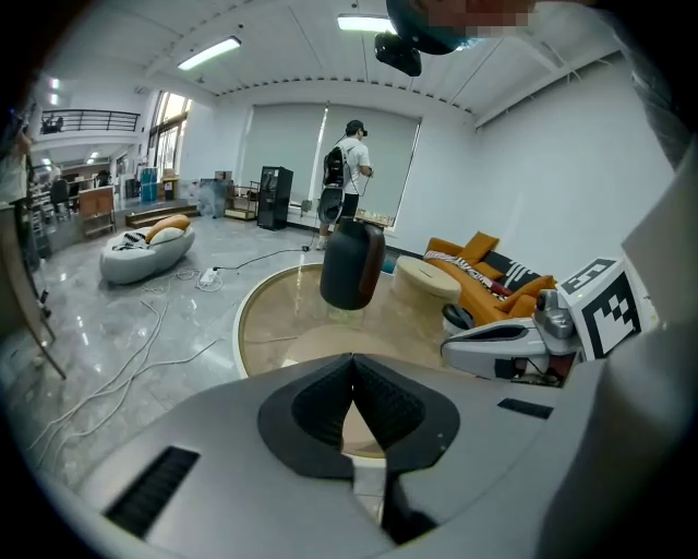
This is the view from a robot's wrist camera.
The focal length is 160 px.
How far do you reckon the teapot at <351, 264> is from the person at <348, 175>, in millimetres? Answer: My estimate is 1805 mm.
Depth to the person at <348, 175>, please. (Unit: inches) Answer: It's roughly 67.7 in from the lens.
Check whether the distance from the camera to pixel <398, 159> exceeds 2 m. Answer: yes
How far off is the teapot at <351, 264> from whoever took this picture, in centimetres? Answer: About 31.4 cm from the camera.
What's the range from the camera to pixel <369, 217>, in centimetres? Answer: About 310.8 cm from the camera.
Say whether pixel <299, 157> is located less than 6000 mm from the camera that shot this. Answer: yes
